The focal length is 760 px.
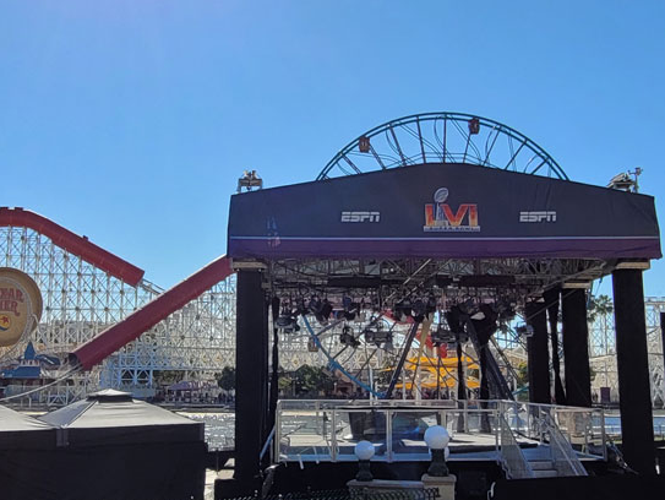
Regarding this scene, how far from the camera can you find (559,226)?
15.1 metres

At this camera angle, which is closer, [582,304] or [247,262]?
[247,262]

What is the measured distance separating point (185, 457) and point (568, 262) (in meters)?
9.61

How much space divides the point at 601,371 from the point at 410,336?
173ft

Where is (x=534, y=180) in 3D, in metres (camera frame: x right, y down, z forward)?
(4.03, -1.38, 15.28)

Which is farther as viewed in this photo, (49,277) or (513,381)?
(49,277)

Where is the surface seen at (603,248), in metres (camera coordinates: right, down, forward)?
(5.28, -0.04, 14.98)

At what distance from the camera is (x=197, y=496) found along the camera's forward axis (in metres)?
15.4

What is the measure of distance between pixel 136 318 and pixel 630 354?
159 feet

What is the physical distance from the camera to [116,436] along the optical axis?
560 inches

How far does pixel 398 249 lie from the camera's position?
1494 cm

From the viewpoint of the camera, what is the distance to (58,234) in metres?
67.2

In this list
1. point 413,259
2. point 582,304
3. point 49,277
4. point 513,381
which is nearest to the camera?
point 413,259

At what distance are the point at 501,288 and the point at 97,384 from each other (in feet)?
181

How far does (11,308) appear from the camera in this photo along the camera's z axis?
205ft

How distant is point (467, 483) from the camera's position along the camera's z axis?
15.2 metres

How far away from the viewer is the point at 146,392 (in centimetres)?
7781

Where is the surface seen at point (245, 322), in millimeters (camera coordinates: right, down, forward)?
(-1751, 1465, 15224)

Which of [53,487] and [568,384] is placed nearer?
[53,487]

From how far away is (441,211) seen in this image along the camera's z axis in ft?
49.4

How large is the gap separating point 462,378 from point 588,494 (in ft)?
41.6

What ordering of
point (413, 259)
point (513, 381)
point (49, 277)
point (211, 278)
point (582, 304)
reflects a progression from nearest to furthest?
point (413, 259) → point (582, 304) → point (513, 381) → point (211, 278) → point (49, 277)

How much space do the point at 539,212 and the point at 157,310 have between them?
47856 millimetres
